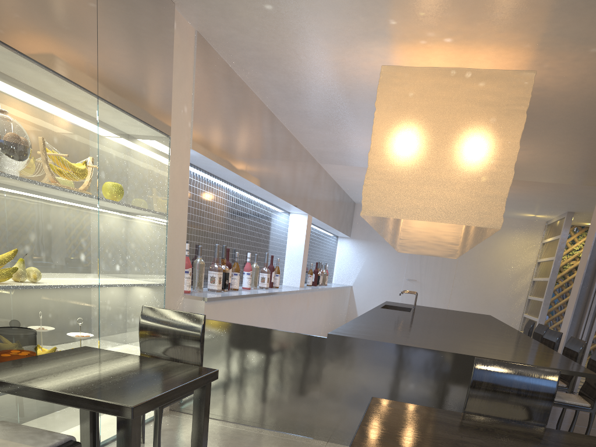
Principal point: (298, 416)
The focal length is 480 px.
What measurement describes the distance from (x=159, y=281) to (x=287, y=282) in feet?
6.25

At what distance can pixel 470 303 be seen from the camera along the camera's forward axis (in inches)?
191

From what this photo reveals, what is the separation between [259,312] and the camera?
2.33 metres

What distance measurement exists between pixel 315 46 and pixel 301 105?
60 centimetres

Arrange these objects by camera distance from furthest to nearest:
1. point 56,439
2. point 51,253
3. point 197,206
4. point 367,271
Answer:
1. point 367,271
2. point 197,206
3. point 51,253
4. point 56,439

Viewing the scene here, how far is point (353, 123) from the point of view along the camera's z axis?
223 centimetres

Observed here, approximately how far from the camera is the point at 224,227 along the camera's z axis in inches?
88.8

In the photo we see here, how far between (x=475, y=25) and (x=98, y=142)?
1.02 m

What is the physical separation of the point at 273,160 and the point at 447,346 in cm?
140

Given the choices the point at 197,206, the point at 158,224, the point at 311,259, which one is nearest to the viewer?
the point at 158,224

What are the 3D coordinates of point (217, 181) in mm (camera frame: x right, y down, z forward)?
(-353, -1028, 2098)

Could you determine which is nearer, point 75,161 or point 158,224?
point 75,161

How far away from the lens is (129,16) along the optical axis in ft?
3.87

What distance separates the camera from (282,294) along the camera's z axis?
2.66 metres

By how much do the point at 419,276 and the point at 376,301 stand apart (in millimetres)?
497

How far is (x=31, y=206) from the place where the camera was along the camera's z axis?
3.28 feet

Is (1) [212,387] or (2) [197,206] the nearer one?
(1) [212,387]

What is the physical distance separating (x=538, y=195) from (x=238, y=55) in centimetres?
258

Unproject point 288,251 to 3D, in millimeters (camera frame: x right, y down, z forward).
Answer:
(-62, -1130, 3281)

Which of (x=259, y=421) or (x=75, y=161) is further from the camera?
(x=259, y=421)

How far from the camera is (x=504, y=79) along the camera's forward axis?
1.36m

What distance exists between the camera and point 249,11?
4.40 feet

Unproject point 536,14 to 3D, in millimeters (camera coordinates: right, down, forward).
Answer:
(590, -990, 1182)
